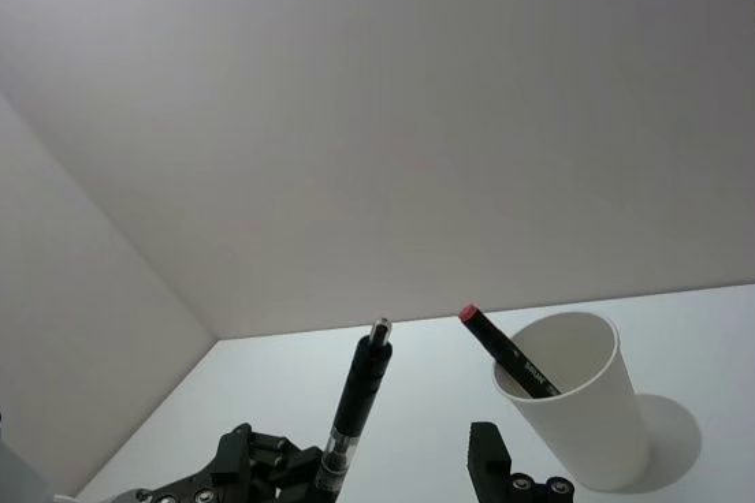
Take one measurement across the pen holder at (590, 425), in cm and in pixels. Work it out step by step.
Real size ≈ 12.5 cm
Opposite edges: (529, 326), (646, 463)
Size in pixels = √((646 − 529)² + (463 − 326)²) = 180 px
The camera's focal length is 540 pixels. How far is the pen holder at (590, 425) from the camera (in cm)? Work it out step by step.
Depth = focal length × real size / size in pixels = 540 × 12.5 / 180 = 37.5 cm
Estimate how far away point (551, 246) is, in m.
0.547
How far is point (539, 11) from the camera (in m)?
0.405
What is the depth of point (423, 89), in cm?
50.1
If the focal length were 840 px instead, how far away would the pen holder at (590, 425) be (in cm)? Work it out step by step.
Depth = focal length × real size / size in pixels = 840 × 12.5 / 180 = 58.3 cm
